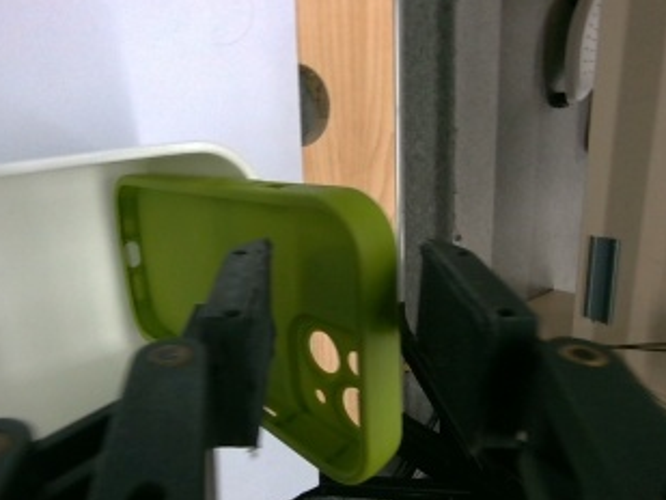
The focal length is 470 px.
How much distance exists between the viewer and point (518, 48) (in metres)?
1.488

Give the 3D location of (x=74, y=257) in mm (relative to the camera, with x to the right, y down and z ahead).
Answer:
(-113, 3, 198)

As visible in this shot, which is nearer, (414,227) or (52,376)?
(52,376)

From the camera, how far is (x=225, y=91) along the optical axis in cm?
23.3

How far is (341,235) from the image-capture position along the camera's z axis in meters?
0.090

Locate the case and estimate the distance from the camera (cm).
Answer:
[205,238], 16.2 cm

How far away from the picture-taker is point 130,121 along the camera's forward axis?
20.6cm

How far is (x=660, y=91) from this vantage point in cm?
103.2

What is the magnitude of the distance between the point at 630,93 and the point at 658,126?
0.094 m

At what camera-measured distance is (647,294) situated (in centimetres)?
110.1

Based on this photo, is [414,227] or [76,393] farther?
[414,227]

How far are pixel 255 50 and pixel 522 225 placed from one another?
1.588 meters

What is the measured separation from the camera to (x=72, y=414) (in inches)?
8.12

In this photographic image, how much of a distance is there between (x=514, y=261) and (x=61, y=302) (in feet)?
5.395

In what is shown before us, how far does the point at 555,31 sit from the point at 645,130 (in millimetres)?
720

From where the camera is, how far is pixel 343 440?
13.0 cm

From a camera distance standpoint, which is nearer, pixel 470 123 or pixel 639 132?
pixel 639 132

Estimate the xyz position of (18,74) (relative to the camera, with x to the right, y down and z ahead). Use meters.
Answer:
(-0.124, -0.069, 0.176)
